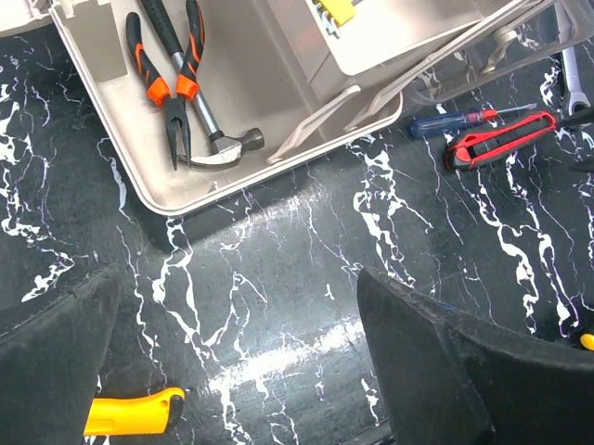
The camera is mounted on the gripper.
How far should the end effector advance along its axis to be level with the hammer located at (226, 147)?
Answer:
211 millimeters
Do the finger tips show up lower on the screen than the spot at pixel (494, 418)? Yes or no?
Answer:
no
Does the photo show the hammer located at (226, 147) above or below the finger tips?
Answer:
above
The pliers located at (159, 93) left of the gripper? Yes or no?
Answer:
yes
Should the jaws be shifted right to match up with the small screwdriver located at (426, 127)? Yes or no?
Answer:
yes
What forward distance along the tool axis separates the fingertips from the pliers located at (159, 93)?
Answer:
238 millimeters
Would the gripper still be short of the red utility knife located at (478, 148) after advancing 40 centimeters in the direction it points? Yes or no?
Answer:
no
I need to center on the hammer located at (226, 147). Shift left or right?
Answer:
left
